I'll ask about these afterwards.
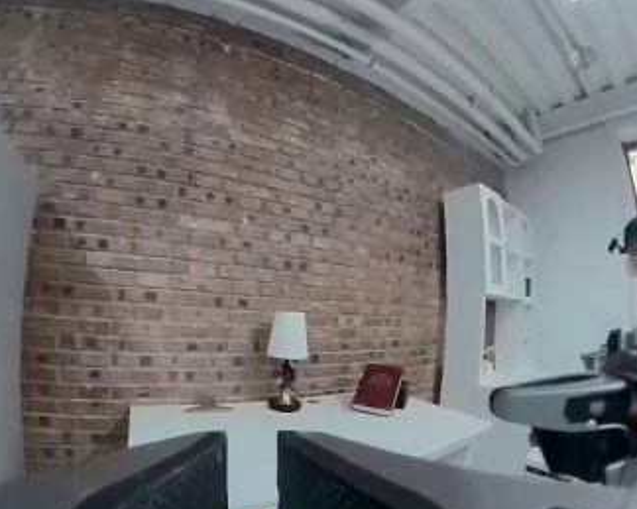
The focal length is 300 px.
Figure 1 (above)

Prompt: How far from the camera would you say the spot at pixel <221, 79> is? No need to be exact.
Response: Approximately 120 cm.

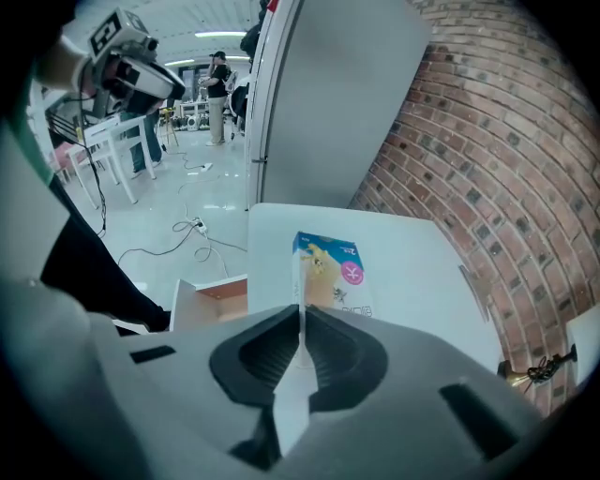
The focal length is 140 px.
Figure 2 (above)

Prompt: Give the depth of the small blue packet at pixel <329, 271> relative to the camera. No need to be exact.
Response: Approximately 15 cm.

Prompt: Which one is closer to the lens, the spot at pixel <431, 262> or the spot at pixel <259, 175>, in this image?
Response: The spot at pixel <431, 262>.

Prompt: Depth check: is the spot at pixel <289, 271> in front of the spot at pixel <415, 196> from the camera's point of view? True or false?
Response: True.

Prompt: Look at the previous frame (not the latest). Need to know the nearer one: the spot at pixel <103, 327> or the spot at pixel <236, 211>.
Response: The spot at pixel <103, 327>.

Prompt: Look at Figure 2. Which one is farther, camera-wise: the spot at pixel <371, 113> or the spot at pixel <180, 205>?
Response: The spot at pixel <180, 205>.

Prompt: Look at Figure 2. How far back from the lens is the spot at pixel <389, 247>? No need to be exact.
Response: Approximately 24 cm.

